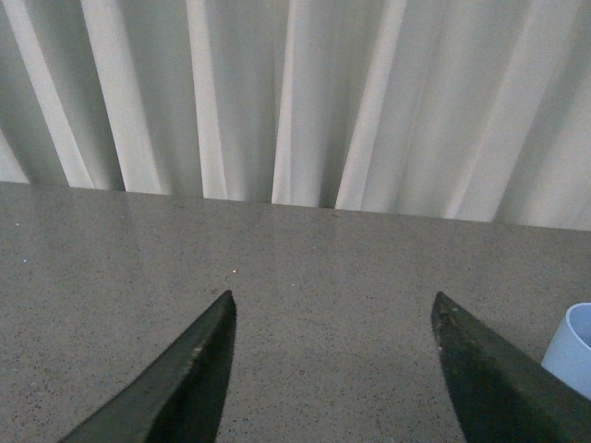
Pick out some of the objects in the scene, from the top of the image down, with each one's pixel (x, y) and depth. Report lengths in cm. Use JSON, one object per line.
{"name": "white curtain", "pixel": [458, 109], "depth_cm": 56.0}
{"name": "light blue cup", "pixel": [568, 355], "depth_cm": 32.0}

